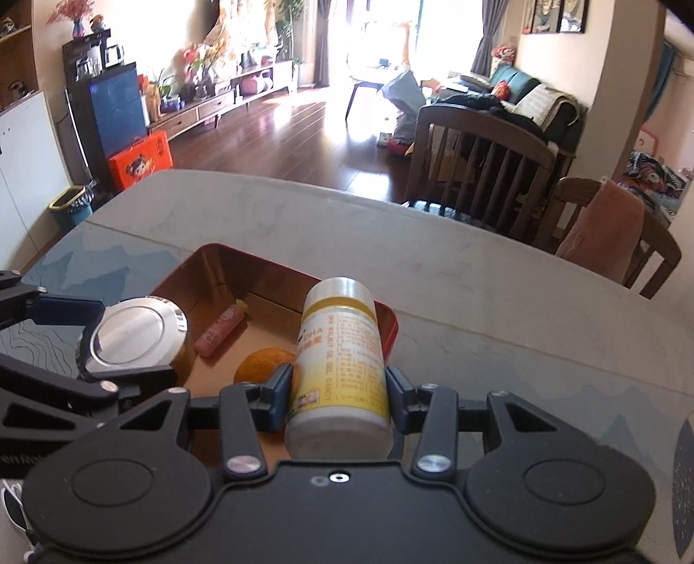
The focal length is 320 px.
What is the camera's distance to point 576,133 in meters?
1.238

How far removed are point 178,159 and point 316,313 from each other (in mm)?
2696

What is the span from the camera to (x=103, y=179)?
5.377 feet

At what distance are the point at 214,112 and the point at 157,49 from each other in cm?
87.4

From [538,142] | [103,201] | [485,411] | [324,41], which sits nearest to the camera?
[485,411]

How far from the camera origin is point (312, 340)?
13.6 centimetres

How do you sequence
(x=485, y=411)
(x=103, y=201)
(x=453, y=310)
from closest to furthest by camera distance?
(x=485, y=411) < (x=453, y=310) < (x=103, y=201)

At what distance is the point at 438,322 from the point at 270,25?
13.835ft

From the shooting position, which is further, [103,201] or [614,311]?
[103,201]

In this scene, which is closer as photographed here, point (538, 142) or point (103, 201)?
point (538, 142)

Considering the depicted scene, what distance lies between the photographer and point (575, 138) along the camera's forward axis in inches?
49.54

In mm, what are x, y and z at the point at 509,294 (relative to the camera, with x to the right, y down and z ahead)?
(187, -2, 325)

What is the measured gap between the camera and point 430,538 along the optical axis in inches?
1.52

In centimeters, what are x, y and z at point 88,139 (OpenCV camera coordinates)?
(-164.0, -102.6, 142.2)

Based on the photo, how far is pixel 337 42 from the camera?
3478 mm

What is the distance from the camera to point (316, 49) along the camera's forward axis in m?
3.502

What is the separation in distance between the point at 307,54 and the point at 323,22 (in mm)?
548

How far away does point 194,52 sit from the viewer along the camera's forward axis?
211.5cm

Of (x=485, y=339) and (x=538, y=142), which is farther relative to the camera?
(x=538, y=142)

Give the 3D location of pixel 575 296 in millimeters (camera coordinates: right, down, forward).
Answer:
(298, -1, 331)

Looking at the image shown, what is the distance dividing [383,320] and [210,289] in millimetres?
168

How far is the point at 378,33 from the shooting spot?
3.322 m

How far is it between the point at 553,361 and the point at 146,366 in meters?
0.338
